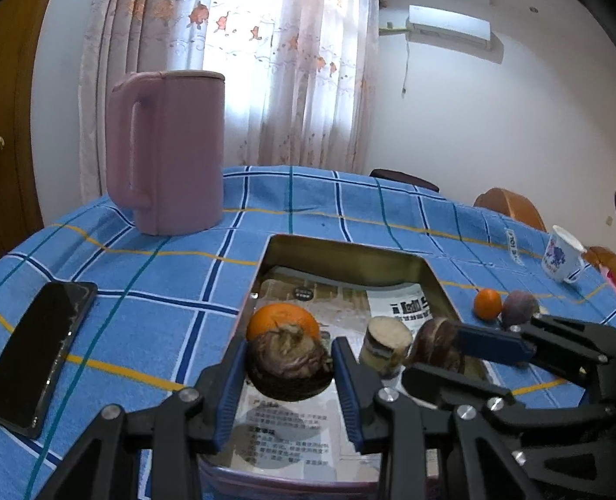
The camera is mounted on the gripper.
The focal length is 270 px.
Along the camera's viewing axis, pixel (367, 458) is 109 mm out.
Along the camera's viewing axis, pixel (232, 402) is 77 mm out.
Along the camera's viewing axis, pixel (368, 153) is 2501 mm out.
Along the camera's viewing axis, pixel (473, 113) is 1889 mm out.
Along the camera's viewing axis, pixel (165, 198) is 288 mm out.
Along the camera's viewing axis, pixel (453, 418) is 60 mm out.
